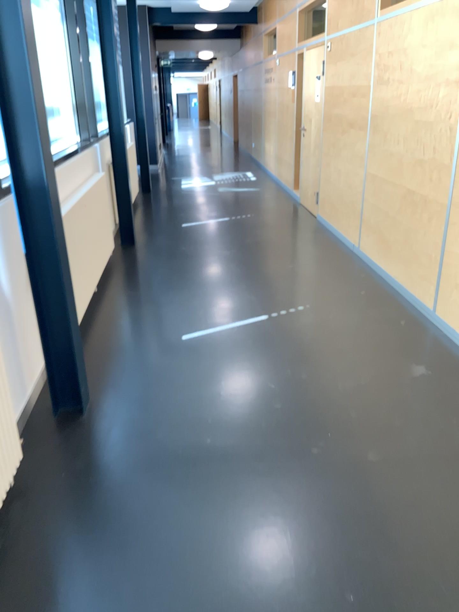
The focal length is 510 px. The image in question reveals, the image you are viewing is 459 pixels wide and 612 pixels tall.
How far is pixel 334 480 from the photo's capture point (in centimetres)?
217

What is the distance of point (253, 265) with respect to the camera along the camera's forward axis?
16.4 feet

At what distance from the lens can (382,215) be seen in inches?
173

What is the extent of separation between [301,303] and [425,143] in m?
1.45

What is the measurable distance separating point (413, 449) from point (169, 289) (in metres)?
2.56

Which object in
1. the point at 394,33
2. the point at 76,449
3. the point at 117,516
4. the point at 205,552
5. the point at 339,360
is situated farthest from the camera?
the point at 394,33

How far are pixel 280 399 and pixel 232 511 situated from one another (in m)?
0.85

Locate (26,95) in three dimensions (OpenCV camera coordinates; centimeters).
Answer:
(-84, -84, 212)

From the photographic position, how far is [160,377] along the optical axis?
300 centimetres

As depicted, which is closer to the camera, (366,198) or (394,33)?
(394,33)

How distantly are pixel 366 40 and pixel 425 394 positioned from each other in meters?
3.30

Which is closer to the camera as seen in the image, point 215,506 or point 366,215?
point 215,506

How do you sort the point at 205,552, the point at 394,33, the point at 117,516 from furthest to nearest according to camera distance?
1. the point at 394,33
2. the point at 117,516
3. the point at 205,552

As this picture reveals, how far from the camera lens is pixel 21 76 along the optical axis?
6.93 feet

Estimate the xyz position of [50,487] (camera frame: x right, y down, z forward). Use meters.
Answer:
(-0.75, 0.80, 2.17)

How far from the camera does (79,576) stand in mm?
1762

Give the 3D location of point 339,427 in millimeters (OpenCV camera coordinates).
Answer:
(546, 633, 2525)

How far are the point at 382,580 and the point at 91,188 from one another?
11.8 ft

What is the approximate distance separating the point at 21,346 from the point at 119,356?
78cm

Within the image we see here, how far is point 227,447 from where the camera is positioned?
7.89 ft

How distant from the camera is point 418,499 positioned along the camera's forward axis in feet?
6.78

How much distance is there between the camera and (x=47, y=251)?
7.62ft

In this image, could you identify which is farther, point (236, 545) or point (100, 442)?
point (100, 442)
